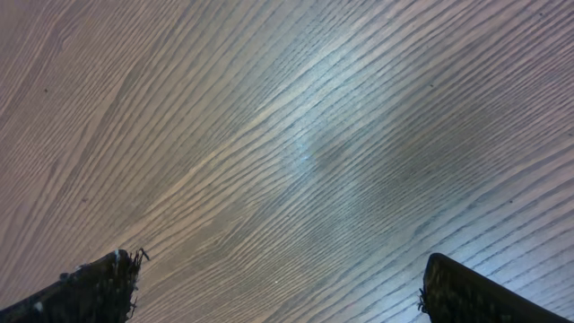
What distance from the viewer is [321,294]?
278mm

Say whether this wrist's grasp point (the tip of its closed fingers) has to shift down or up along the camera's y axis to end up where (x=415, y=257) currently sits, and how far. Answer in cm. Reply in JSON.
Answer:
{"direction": "down", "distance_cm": 4.9}

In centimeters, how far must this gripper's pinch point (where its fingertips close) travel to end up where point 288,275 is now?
20.6

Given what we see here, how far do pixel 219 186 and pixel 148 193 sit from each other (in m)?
0.088

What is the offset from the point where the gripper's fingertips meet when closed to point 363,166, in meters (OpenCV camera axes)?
(0.068, -0.029, 0.153)

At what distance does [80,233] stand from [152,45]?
248mm

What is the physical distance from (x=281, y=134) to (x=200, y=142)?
84mm

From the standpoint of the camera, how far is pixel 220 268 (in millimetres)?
305

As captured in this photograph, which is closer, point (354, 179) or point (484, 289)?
point (484, 289)

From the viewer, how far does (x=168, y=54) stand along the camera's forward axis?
0.283 metres

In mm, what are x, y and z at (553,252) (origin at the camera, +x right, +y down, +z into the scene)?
(204, 70, 219)

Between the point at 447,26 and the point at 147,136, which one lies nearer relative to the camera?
the point at 447,26

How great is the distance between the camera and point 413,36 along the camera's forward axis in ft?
0.728

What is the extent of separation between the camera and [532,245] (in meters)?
0.222

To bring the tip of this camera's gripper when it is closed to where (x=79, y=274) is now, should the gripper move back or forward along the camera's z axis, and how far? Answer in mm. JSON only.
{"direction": "back", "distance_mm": 24}

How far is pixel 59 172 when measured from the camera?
349mm

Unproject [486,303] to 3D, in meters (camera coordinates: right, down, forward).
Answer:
(0.047, 0.034, 0.068)

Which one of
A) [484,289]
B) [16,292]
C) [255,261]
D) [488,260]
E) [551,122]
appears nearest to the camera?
[484,289]

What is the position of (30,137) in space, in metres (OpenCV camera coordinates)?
(-0.311, -0.027, 0.353)

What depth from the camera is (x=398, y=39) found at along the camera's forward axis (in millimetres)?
225

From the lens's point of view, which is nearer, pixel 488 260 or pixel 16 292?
pixel 488 260

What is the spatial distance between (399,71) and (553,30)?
3.94 inches

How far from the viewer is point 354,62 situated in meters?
0.237

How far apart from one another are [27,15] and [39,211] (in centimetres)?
23.3

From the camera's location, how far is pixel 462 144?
0.224 m

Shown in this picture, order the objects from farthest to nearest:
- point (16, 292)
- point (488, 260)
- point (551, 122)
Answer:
point (16, 292) > point (488, 260) > point (551, 122)

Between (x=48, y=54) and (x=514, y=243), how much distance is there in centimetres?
49.2
